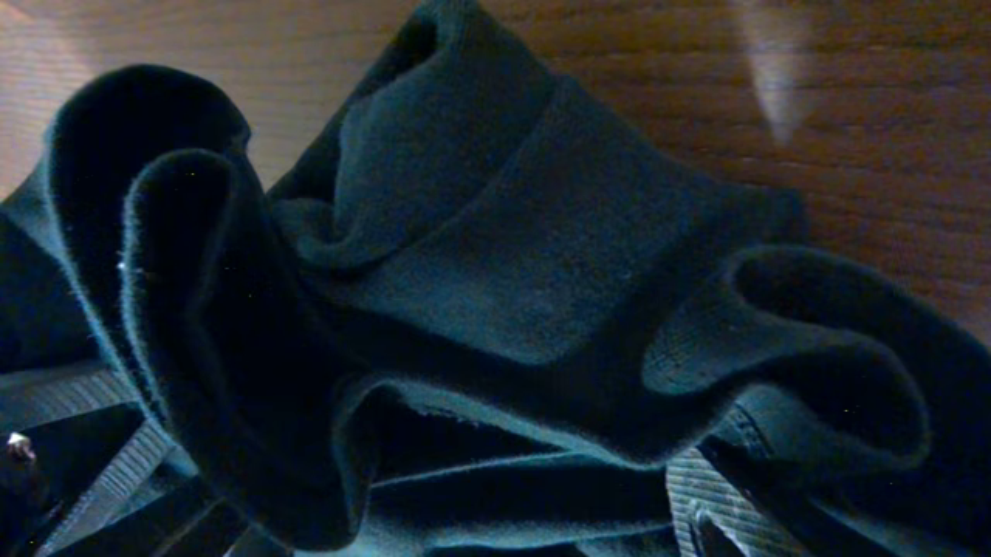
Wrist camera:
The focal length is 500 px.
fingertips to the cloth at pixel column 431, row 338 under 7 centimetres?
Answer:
Yes.
